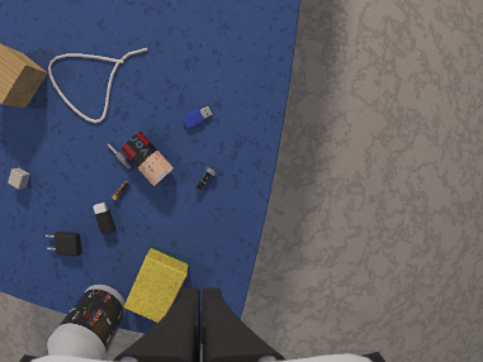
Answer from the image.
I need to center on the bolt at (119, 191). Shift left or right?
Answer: left
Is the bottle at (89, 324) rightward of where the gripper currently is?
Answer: no
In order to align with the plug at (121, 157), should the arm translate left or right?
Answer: left
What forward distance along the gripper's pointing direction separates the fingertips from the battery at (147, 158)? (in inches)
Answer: 9.5 inches
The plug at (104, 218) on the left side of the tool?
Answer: yes
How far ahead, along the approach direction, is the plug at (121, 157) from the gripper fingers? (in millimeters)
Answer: 267 millimeters
